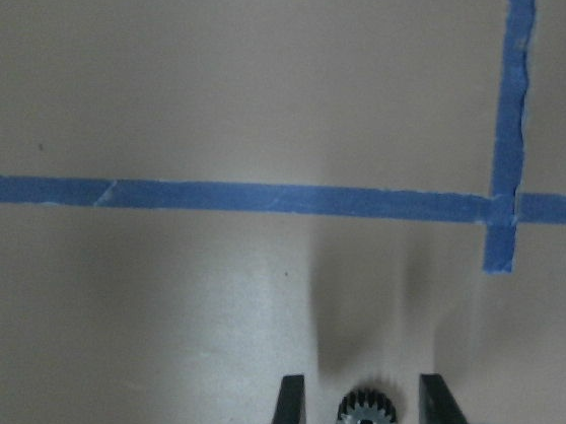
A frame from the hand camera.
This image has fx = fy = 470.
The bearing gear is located 1.4 cm from the end effector's fingertips.
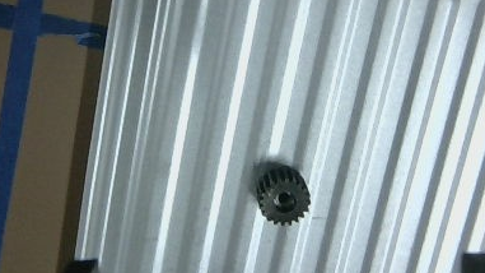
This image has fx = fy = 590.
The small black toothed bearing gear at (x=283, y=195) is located 8.7 cm from the end effector's fingertips.
